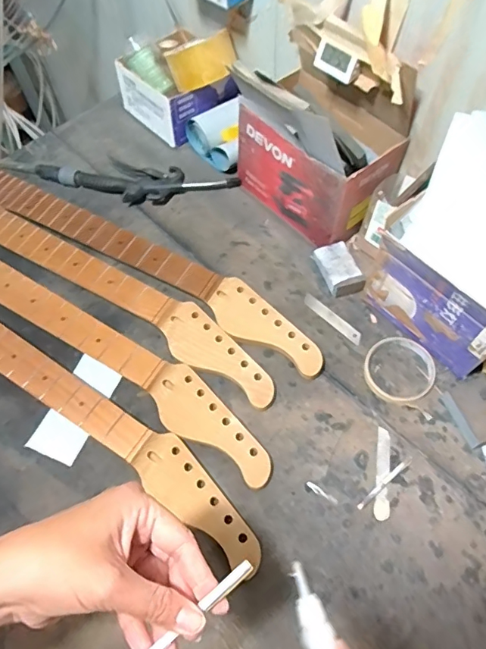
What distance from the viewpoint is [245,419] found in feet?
1.897

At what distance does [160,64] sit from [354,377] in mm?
583

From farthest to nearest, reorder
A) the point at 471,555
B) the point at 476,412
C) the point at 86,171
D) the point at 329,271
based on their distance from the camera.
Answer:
the point at 86,171, the point at 329,271, the point at 476,412, the point at 471,555

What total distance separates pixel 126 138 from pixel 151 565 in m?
0.700

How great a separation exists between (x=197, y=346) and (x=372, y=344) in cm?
22.6

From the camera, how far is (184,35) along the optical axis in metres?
0.806

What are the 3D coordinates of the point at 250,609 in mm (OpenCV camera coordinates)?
(8, 293, 490)

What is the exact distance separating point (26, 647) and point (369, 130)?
72.1 centimetres

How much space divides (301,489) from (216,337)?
0.212m

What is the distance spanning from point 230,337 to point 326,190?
0.740 ft

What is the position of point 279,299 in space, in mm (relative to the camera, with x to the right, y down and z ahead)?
(51, -35, 660)

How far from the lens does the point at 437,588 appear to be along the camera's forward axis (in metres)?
0.488

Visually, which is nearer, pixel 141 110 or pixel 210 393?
pixel 210 393

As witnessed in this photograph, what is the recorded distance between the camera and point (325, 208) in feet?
2.029

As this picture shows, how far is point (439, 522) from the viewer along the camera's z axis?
0.516m

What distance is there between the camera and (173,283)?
64.6cm

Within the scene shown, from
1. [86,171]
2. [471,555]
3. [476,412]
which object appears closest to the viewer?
[471,555]

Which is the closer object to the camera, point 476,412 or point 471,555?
point 471,555

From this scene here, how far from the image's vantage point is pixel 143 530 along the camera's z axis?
1.011 feet

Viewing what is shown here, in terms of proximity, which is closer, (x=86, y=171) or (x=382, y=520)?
(x=382, y=520)

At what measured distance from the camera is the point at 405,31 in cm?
52.0

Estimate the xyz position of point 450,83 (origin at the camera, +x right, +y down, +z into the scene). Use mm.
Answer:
(228, -263, 521)

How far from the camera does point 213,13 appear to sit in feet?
2.497
